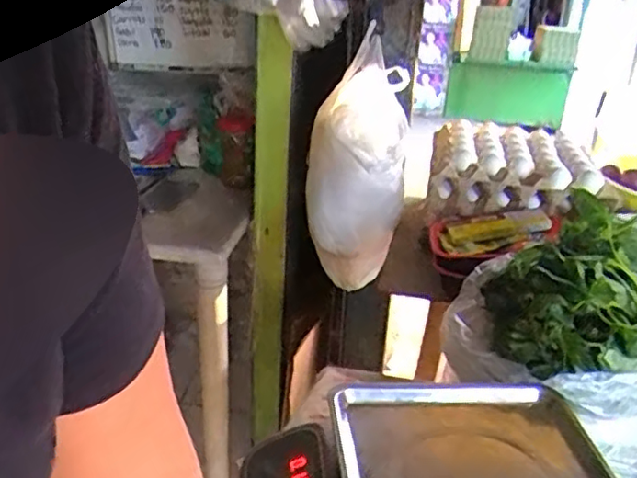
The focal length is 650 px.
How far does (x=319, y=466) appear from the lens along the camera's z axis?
592 millimetres

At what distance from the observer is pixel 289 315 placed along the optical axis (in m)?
1.47

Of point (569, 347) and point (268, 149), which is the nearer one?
point (569, 347)

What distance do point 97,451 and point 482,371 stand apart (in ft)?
1.59

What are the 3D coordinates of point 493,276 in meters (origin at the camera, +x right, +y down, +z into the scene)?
(0.220, 0.047, 0.819)

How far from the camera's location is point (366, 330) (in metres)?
1.37

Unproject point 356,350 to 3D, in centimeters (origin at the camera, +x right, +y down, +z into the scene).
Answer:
(8.2, 24.2, 140.6)

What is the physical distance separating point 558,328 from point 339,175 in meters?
0.49

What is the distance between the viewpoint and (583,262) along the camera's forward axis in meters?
0.72

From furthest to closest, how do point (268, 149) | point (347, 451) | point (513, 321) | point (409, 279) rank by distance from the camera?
point (268, 149), point (409, 279), point (513, 321), point (347, 451)

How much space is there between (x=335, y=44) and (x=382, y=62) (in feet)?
0.36

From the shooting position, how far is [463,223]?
1.02 meters

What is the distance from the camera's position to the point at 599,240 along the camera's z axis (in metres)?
0.76

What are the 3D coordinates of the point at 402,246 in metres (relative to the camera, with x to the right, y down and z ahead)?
(0.141, 0.013, 1.093)

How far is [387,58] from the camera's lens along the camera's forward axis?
1.17 m

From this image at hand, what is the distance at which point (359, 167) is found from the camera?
1018mm

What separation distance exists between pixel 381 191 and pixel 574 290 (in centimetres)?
43.7

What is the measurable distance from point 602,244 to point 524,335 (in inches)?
6.06

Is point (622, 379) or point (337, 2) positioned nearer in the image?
point (622, 379)

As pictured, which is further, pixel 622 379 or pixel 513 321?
pixel 513 321

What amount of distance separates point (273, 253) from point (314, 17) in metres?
0.54

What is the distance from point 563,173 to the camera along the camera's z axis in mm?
1021

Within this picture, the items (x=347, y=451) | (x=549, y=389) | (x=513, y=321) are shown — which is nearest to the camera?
(x=347, y=451)
